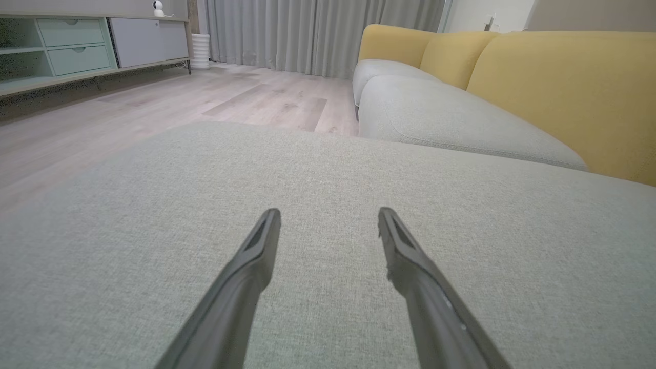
Q1. If you measured from the camera, how much farther would the spot at (286, 192) be than the spot at (447, 257) in centimeters? A rough figure will do. Say it as you would aloud.
A1. Five centimetres

Q2. Of the spot at (76, 342) and the spot at (367, 45), which has the smaller depth?
A2. The spot at (76, 342)

Q3. Let me know how far beyond the spot at (111, 232) the spot at (262, 48) sits along the viewing direction. (in centimeters) A rough figure will do. Say it as you would aloud.
A3. Three hundred sixteen centimetres

Q4. Depth reading at the spot at (433, 187) in centimeters? A rough figure will do. Say it as you would aloud.
A4. Thirty centimetres

Q5. Length of the straight line joining the spot at (447, 257) and the spot at (262, 48) in centimeters? A rough figure will do. Say it as you would aloud.
A5. Three hundred eighty-eight centimetres

